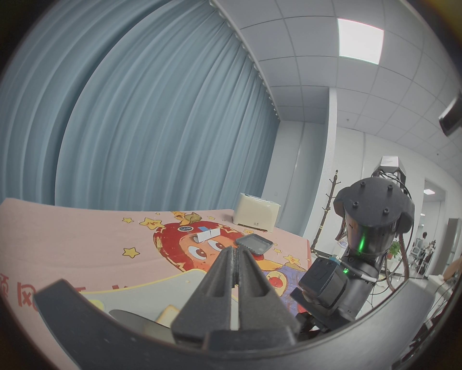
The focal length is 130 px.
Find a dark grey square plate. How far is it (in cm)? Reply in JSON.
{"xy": [253, 242], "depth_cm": 45.4}
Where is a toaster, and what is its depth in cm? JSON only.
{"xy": [256, 218], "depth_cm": 63.6}
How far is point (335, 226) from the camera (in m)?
2.04
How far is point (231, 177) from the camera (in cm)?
180.7
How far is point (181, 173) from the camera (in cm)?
113.1
